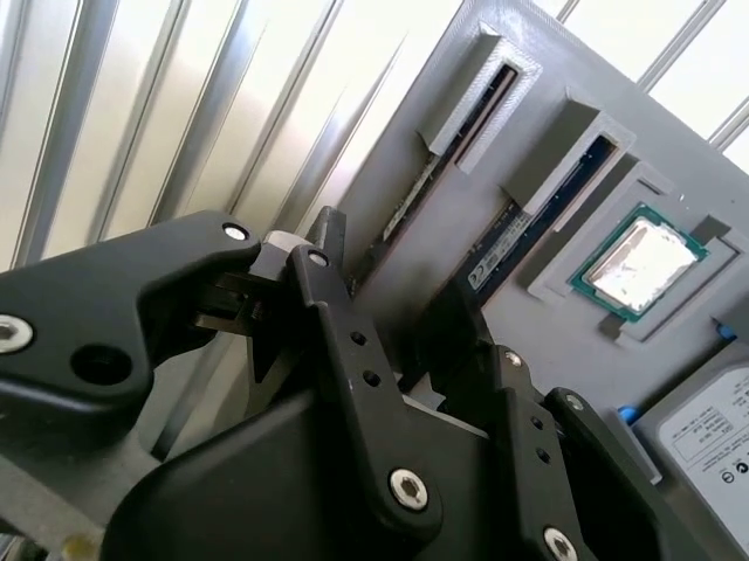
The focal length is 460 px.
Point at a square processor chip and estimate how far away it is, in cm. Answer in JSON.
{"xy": [646, 256], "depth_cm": 16.5}
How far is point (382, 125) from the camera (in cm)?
15.6
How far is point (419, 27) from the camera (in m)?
0.142
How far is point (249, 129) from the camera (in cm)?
15.7
